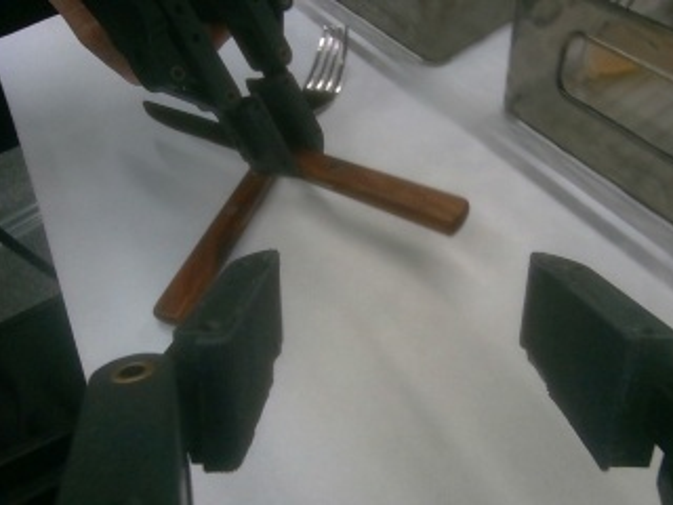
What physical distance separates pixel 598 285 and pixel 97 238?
0.243 m

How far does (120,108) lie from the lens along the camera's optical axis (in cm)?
30.9

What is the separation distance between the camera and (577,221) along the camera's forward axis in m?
0.199

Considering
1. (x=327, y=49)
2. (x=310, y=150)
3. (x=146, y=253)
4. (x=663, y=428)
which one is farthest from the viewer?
(x=327, y=49)

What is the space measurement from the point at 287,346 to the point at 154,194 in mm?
126

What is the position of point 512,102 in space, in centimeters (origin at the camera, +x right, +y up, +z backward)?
(9.2, 7.8, -23.3)

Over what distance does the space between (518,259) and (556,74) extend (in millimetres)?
84

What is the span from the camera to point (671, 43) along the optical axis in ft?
0.473

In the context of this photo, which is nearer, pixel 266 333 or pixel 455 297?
pixel 266 333

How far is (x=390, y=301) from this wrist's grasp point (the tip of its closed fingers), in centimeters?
8.6

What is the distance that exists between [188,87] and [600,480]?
0.200m

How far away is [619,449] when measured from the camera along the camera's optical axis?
7.0 cm

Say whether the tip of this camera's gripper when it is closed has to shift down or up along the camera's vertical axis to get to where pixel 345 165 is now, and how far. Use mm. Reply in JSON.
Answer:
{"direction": "up", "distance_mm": 47}

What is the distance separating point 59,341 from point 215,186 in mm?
168

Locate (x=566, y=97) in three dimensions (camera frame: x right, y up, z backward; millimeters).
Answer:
(103, 69, -197)

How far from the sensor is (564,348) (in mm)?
83

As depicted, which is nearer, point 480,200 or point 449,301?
point 449,301

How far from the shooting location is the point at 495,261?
0.644 ft

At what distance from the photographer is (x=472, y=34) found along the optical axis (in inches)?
10.66

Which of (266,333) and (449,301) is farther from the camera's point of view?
(449,301)

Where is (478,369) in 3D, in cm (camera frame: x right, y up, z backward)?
(5.5, -4.5, -17.3)

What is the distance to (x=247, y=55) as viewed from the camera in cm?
20.2

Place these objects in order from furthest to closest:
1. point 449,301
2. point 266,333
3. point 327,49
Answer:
point 327,49
point 449,301
point 266,333

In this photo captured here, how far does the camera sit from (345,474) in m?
0.163

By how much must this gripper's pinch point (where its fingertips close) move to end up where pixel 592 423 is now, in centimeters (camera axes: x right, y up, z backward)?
(2.9, -2.1, 3.7)

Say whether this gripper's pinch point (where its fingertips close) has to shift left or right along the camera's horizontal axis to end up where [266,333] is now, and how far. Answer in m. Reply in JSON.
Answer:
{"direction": "left", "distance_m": 0.028}

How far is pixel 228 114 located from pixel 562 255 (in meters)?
0.151
